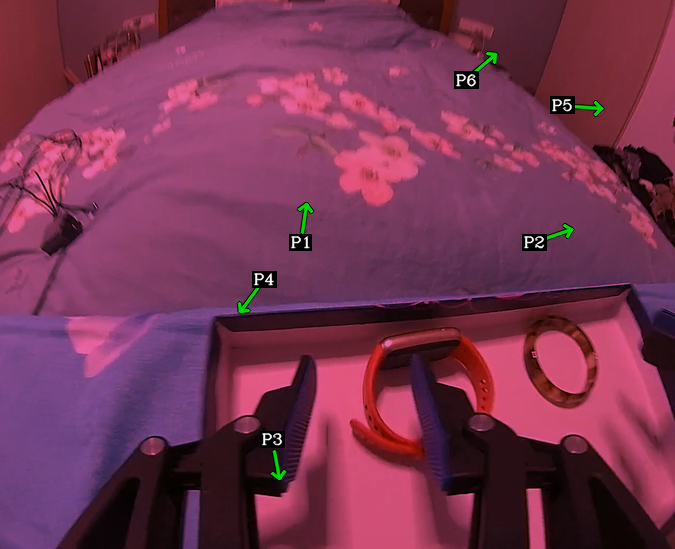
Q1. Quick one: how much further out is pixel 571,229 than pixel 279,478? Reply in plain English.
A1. by 0.317m

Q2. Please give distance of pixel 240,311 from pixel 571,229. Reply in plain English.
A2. They're about 0.465m apart.

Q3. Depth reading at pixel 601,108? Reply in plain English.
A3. Close to 1.264m.

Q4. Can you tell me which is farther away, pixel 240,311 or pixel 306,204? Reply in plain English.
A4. Pixel 306,204, I'd say.

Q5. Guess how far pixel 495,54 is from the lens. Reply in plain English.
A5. I'd estimate 1.671m.

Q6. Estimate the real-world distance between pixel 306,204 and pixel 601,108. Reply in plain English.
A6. Around 2.087m.

